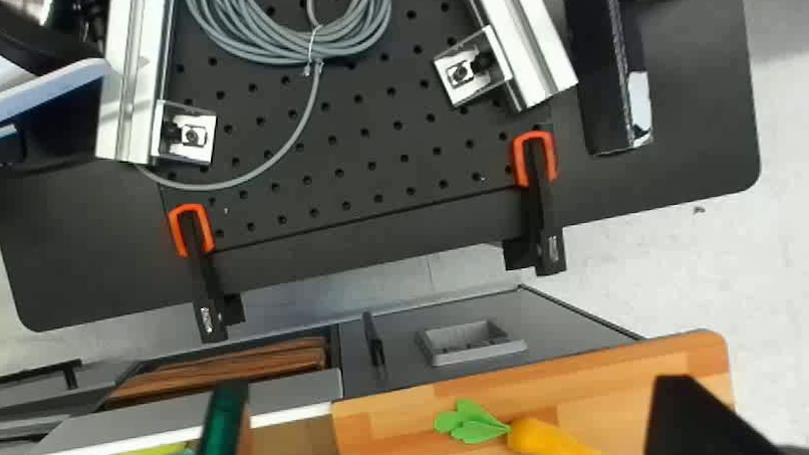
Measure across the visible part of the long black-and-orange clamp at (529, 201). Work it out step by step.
Real size ≈ 10.4 cm
Opposite edges: (524, 133), (536, 273)
Size in the image = √((536 − 524)² + (273 − 133)²) = 141 px
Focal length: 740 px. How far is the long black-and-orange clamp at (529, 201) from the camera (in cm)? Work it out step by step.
Distance from the camera = focal length × real size / size in the image = 740 × 10.4 / 141 = 54.6 cm
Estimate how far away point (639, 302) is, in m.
1.294
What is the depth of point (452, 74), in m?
0.540
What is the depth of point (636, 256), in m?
1.278
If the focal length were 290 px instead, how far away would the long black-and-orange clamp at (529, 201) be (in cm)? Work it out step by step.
Distance from the camera = focal length × real size / size in the image = 290 × 10.4 / 141 = 21.4 cm
